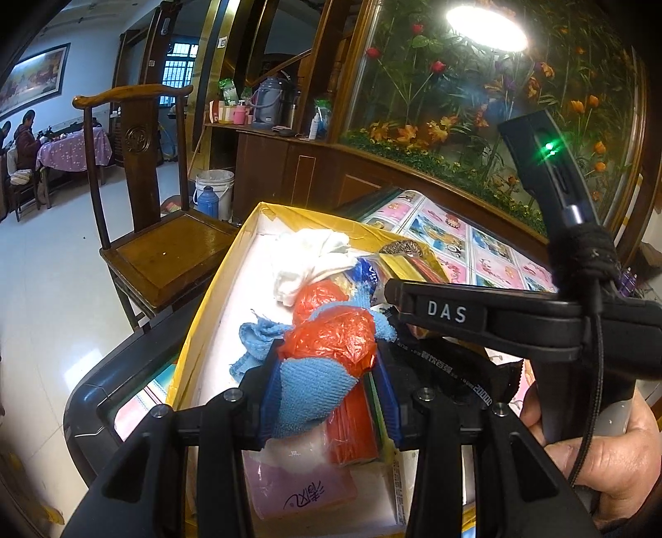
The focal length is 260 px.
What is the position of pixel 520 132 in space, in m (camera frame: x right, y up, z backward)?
(0.082, 0.063, -0.073)

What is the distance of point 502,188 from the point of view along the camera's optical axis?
1117mm

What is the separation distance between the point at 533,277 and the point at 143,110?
124.5 cm

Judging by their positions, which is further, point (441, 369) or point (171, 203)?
point (171, 203)

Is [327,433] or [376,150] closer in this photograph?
[327,433]

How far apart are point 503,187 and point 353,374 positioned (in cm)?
149.6

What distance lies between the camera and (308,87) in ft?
4.06

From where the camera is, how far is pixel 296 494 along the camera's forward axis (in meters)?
0.10

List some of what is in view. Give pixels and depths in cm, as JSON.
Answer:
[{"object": "orange plastic bag", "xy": [331, 337], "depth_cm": 10.5}, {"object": "blue cloth", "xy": [306, 389], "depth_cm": 9.4}, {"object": "yellow box", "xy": [198, 327], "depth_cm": 14.8}]

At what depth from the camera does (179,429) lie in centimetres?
6.2

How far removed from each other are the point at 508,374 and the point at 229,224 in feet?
3.03

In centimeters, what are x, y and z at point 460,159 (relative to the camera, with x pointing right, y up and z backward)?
(72.1, 65.7, -116.7)

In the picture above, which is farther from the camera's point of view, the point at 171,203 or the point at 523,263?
the point at 171,203

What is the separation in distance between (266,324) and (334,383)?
79 millimetres

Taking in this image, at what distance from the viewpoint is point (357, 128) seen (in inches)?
52.85

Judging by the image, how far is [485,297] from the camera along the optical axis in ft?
0.25

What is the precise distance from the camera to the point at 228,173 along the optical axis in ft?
5.60

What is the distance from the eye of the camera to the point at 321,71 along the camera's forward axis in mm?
1212
